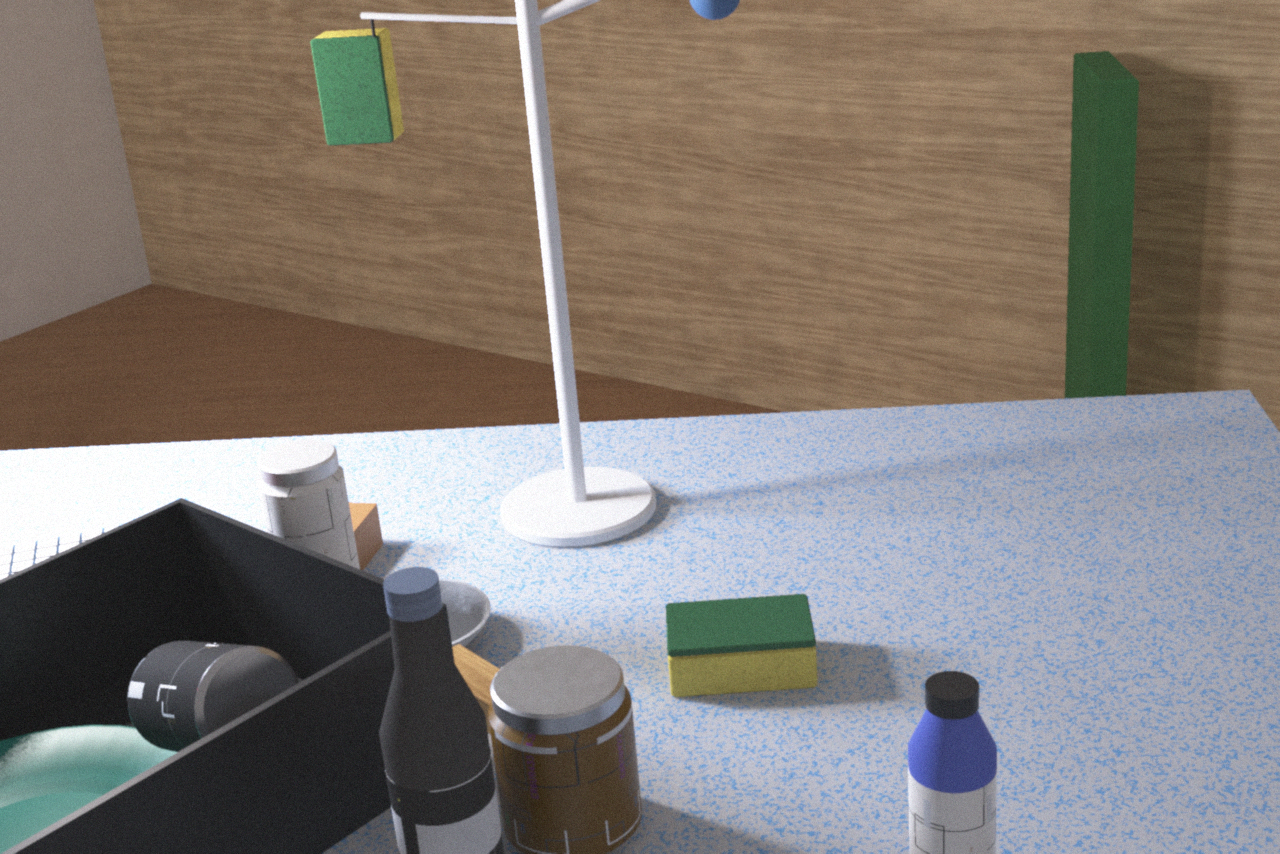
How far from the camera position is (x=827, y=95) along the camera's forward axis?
3.370 m

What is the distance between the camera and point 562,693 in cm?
101.4

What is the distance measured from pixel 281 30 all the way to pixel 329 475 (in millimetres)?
3220

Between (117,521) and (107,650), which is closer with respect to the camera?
(107,650)

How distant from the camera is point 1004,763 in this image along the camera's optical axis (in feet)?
3.601

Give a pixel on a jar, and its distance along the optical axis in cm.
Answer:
(565, 752), 99.9 cm

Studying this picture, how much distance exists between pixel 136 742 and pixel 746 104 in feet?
8.406

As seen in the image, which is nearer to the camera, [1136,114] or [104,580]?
[104,580]

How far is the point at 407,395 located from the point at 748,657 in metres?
2.894

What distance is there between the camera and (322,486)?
126.3cm

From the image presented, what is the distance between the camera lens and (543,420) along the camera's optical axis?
3795mm

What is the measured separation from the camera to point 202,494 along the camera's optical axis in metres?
1.582

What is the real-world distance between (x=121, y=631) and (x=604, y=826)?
45.2cm

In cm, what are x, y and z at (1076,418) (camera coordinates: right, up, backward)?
(41.3, 0.8, -158.5)

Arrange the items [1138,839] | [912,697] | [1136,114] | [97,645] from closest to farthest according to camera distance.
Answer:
[1138,839], [912,697], [97,645], [1136,114]

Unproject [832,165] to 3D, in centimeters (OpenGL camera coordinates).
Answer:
(39.4, 53.5, -342.4)

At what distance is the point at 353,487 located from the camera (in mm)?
1570

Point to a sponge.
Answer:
[357,86]

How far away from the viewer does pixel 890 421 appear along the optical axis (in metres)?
1.612
